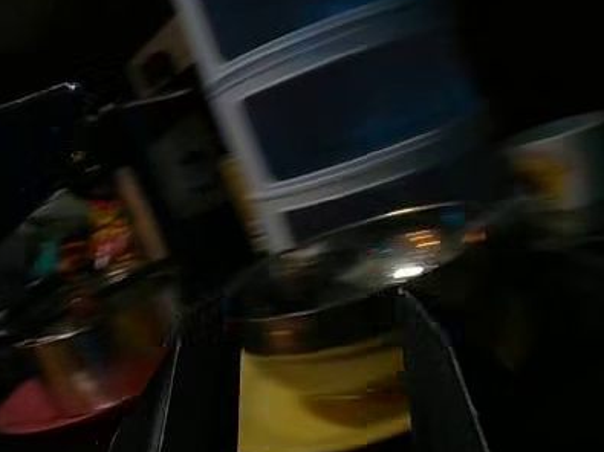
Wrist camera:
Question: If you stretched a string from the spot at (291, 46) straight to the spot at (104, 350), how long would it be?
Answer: 26.9 centimetres

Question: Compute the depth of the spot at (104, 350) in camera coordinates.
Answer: 44.8 centimetres

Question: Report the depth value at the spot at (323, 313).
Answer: 27.0 centimetres

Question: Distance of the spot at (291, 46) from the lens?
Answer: 47.1 centimetres

